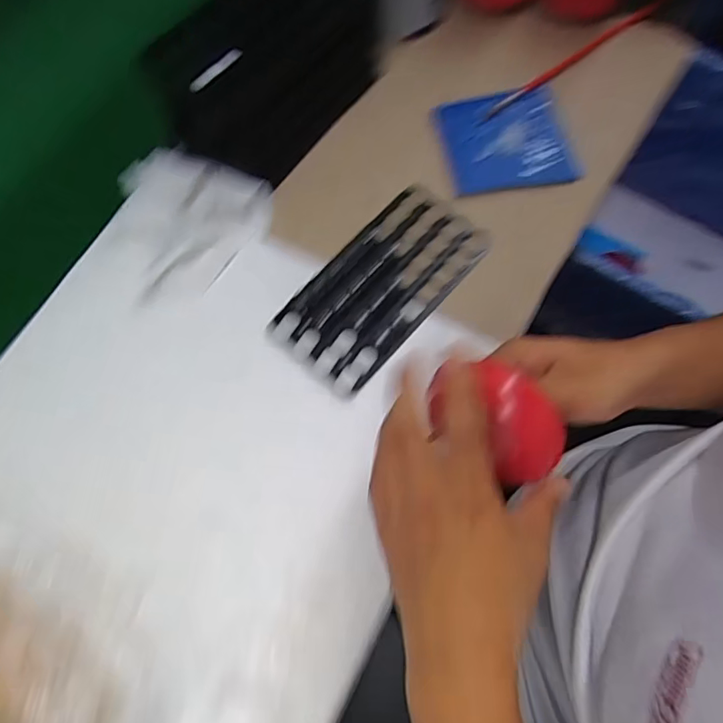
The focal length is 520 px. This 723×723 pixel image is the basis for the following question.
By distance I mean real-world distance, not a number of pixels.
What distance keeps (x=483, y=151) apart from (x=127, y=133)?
391 millimetres

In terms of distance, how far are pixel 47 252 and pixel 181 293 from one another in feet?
1.15

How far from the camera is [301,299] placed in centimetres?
44.6

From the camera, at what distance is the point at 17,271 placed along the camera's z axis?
677 millimetres

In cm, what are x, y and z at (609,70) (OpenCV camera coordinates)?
(24.9, -29.3, 52.4)

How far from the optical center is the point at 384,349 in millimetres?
434

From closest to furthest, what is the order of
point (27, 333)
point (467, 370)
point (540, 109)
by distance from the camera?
point (467, 370)
point (27, 333)
point (540, 109)

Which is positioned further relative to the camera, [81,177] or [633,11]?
[81,177]

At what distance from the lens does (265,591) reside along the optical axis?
15.06 inches

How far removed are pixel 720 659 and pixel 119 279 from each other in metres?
0.46

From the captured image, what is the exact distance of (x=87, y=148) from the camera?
587mm

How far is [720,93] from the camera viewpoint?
2.435ft

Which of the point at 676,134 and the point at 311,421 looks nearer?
the point at 311,421

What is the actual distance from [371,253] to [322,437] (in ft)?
0.54

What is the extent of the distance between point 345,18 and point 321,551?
0.46m

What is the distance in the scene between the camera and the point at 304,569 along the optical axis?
15.31 inches

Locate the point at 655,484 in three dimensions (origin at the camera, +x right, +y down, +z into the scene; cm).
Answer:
(19.6, 8.2, 35.5)

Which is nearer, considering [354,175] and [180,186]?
[180,186]

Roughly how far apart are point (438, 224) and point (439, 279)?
57 mm

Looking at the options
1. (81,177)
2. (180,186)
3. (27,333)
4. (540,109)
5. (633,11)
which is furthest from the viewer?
(81,177)

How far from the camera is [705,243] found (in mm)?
920

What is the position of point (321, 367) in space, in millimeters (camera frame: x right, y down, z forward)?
(-33, 5, 434)

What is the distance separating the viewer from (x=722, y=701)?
0.682ft
